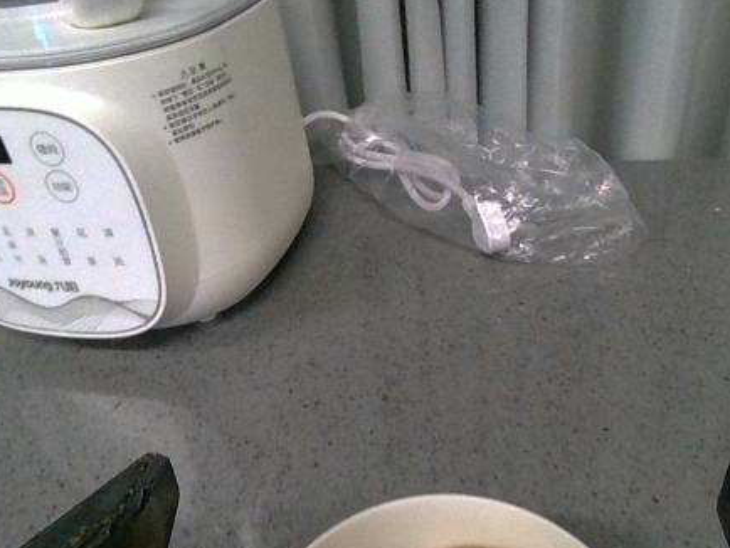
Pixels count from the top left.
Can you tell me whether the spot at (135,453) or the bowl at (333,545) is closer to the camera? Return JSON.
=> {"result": "bowl at (333,545)"}
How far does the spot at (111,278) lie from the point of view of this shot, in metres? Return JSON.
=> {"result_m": 0.353}
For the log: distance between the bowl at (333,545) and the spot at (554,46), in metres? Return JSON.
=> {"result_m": 0.422}
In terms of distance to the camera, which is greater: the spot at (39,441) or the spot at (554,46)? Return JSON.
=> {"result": "spot at (554,46)"}
